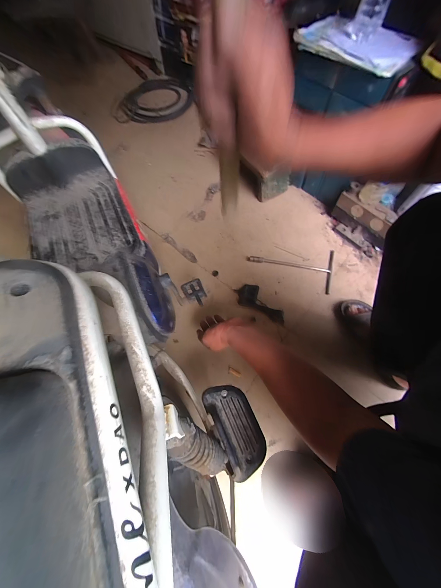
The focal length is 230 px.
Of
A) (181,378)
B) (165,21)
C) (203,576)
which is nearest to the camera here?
(203,576)

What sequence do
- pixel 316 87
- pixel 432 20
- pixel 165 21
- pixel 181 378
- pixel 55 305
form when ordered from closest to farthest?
1. pixel 55 305
2. pixel 181 378
3. pixel 316 87
4. pixel 432 20
5. pixel 165 21

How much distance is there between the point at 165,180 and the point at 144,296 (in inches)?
32.85

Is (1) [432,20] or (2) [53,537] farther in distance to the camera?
(1) [432,20]

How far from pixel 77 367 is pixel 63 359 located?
0.034ft

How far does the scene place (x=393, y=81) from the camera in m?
0.577

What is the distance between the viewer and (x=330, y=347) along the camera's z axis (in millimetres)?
694

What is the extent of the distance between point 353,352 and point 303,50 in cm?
88.2

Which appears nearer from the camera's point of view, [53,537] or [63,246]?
[53,537]

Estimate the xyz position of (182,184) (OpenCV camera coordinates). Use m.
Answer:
(-0.171, -0.489, 1.011)

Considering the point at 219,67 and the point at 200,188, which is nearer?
the point at 219,67

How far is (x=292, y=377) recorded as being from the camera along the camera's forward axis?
1.231ft

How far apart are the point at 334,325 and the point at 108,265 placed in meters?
0.662

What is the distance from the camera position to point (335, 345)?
693 millimetres

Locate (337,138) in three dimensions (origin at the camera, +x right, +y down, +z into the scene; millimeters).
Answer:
(139, -184, 268)

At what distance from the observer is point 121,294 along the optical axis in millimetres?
290

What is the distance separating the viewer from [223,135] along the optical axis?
0.775ft

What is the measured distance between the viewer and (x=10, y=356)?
0.490 feet

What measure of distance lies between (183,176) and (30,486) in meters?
1.119

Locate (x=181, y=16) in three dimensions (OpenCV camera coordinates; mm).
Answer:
(-189, -1353, 1100)

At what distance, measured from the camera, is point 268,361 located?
1.328 feet

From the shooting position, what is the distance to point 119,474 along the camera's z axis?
13.5 cm

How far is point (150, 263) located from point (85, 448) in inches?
17.35
